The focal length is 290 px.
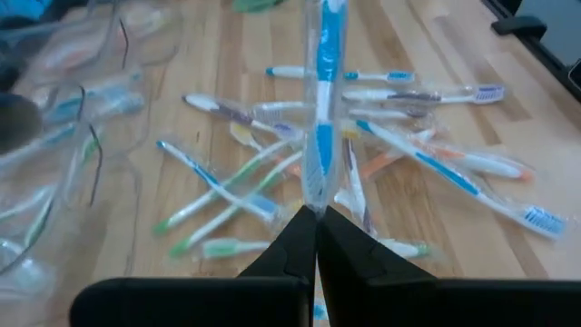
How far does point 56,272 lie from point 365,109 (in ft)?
1.10

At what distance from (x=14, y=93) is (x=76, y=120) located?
0.523 ft

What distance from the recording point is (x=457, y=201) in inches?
10.11

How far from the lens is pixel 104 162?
332 mm

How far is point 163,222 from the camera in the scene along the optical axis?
278mm

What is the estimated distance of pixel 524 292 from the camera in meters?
0.04

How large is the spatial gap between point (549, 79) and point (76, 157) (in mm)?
551

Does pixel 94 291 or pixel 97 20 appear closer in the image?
pixel 94 291

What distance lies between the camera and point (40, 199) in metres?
0.31

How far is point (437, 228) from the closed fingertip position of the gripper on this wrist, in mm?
178

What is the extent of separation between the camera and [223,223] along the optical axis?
0.876ft

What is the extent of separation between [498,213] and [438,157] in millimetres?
67

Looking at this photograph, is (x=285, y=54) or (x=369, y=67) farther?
(x=285, y=54)

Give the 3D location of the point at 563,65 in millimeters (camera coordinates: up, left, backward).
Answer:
(115, -310, -333)

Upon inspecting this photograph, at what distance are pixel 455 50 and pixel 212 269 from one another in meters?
0.39

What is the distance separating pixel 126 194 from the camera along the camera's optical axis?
0.990ft

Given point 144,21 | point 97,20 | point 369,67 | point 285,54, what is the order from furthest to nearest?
point 97,20
point 144,21
point 285,54
point 369,67

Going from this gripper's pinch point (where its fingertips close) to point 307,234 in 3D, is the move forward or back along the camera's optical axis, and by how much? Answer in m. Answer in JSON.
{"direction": "back", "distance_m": 0.031}

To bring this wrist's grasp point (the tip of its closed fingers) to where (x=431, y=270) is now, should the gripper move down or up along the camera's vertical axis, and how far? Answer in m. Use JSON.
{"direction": "down", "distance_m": 0.062}

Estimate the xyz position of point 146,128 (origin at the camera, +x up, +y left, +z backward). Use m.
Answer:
(0.046, 0.177, -0.356)

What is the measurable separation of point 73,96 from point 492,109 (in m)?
0.53

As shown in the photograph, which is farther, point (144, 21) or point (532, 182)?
point (144, 21)

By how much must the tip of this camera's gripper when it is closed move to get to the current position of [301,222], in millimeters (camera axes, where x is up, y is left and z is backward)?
(2, 7, 22)

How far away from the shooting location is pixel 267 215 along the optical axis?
0.777ft

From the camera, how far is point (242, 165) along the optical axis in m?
0.30

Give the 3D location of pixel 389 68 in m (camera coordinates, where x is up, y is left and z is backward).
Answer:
(0.123, -0.123, -0.369)

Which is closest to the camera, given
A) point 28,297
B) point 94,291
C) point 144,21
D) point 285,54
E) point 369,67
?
point 94,291
